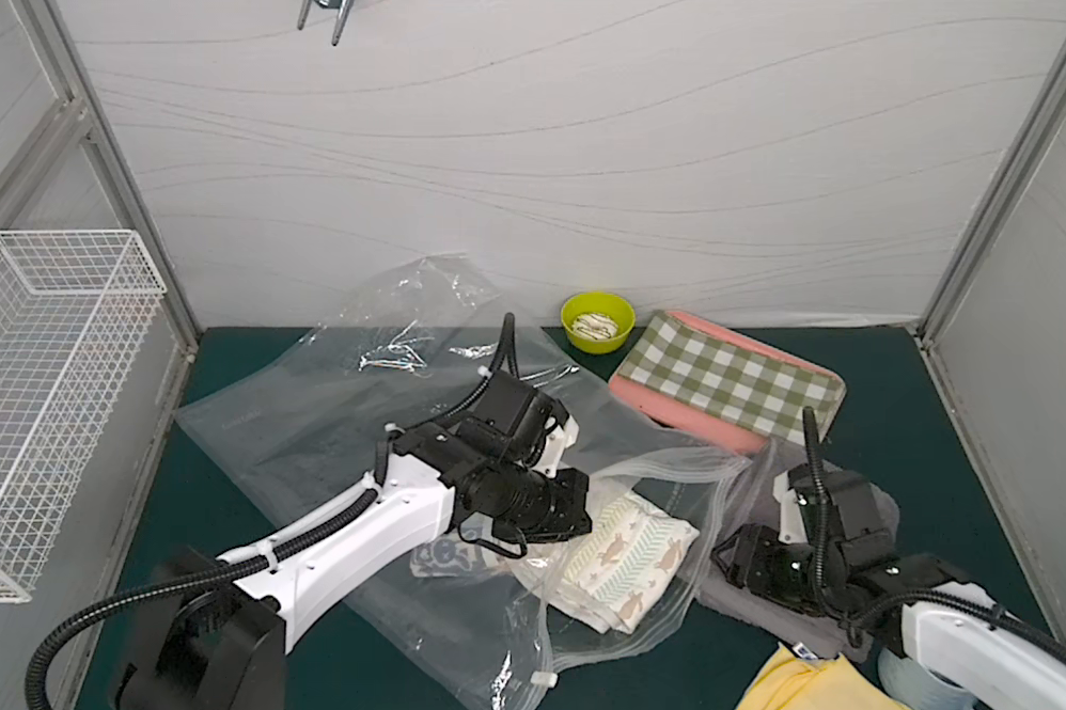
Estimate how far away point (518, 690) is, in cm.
80.0
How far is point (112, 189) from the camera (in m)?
1.025
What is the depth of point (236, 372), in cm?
118.0
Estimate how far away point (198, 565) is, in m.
0.479
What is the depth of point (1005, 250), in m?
1.116
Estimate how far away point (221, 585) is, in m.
0.485
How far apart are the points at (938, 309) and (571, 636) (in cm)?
79.3
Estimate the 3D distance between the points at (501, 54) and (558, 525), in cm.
56.8
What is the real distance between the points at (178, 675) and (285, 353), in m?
0.752
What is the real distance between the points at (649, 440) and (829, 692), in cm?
37.0
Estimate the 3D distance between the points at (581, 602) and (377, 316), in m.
0.532
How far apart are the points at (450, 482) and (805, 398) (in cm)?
71.9
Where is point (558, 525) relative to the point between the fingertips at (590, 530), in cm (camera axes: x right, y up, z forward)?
-3.8, 2.0, -9.7
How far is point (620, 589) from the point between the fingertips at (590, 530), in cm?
11.0
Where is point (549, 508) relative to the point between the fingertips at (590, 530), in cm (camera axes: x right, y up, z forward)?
-4.6, 3.6, -9.3
